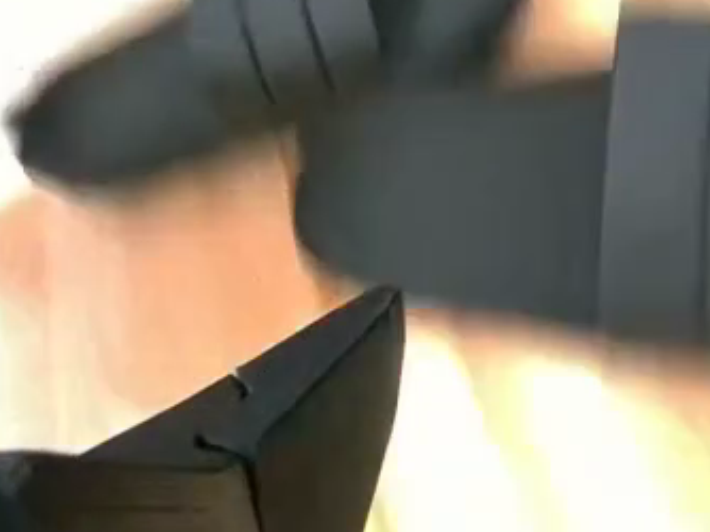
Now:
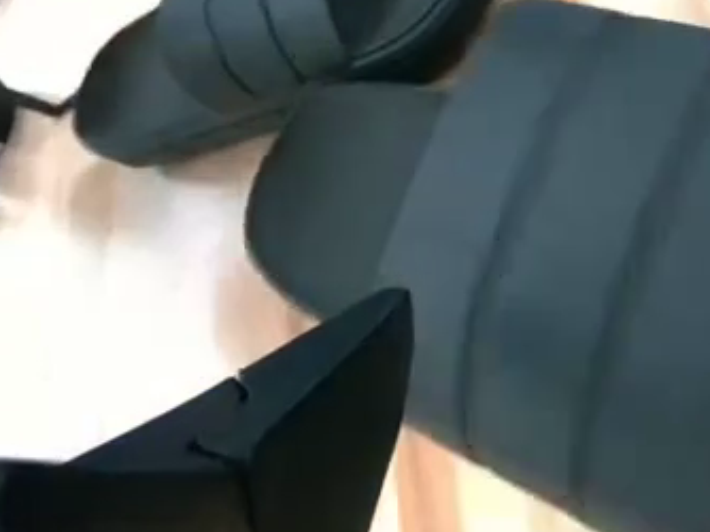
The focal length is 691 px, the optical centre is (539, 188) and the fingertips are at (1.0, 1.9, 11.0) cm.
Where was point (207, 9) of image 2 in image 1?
[237, 23]
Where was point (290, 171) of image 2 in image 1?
[333, 171]
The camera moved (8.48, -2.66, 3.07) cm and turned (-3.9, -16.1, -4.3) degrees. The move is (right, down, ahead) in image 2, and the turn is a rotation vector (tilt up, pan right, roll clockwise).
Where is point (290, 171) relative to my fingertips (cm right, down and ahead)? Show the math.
Match in image 1: (333, 171)
Lens distortion: small
With the camera's turn undone = (333, 171) rotated by (3.9, 16.1, 4.3) degrees = (536, 117)
Parallax in x = 536 - 290 = 246 px
Pixels from centre = 536 - 539 = -3 px
Depth = (focal length * move right - pixels from centre * move ahead) / parallax = (691 * 8.48 - (-3) * 3.07) / 246 = (5859.68 - (-9.21)) / 246 = 5868.89 / 246 = 23.9 cm
Right of the camera = (x - centre x) * depth / focal length = (290 - 539) * 23.9 / 691 = -8.6 cm
Down from the camera = (y - centre y) * depth / focal length = (171 - 188) * 23.9 / 691 = -0.6 cm
From the fingertips = (right, down, depth) - fingertips = (-8.6, -0.6, 23.9) - (1.0, 1.9, 11.0) = (-9.6, -2.5, 12.9) cm
Between the fingers? no
